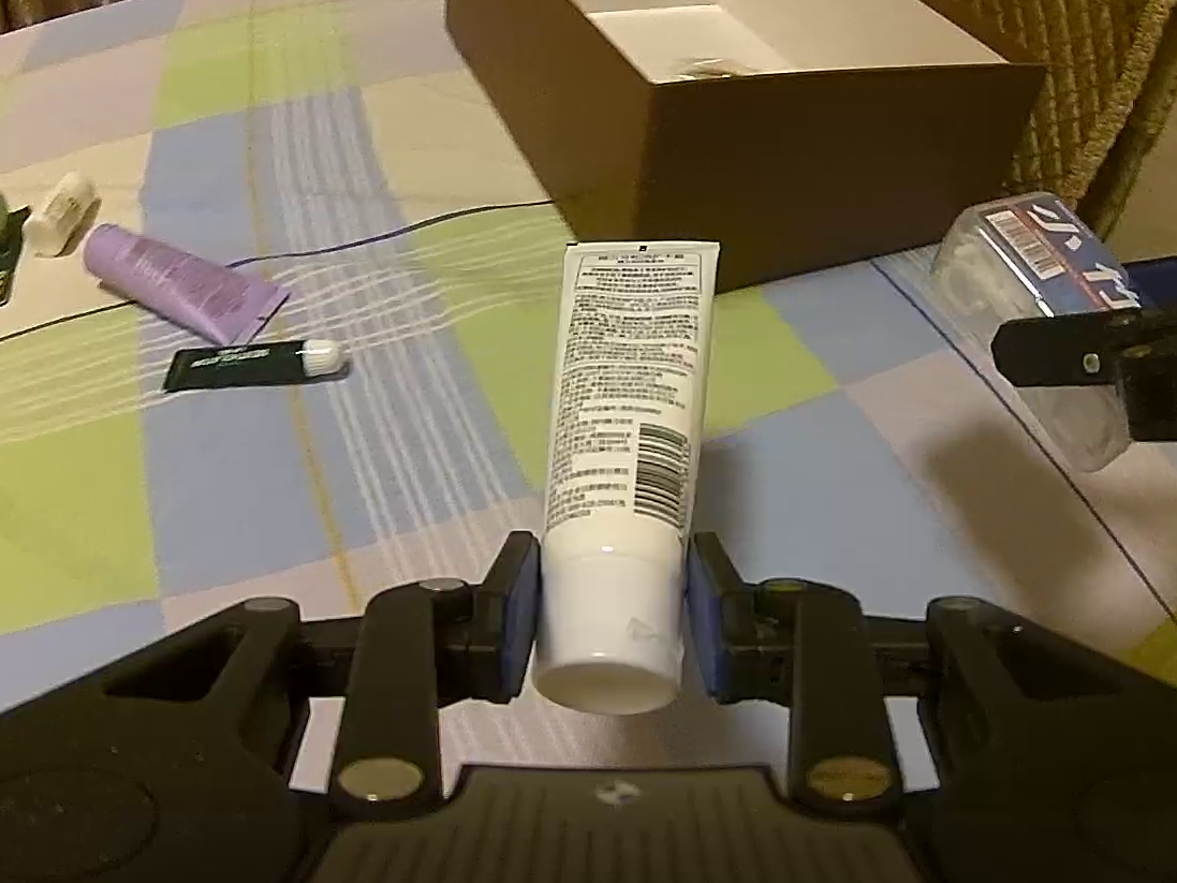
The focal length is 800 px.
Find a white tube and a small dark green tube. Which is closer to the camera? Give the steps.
White tube: pixel (629, 412), depth ≈ 16.7 cm
Small dark green tube: pixel (253, 364), depth ≈ 30.8 cm
Compare the depths: 16.7 < 30.8
Closer to the camera: white tube
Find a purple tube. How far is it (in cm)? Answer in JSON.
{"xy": [178, 283], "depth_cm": 32.3}
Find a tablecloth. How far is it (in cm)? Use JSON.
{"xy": [98, 487], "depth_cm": 26.4}
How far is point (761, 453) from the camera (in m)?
0.313
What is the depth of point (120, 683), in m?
0.068
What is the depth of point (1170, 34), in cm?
60.7
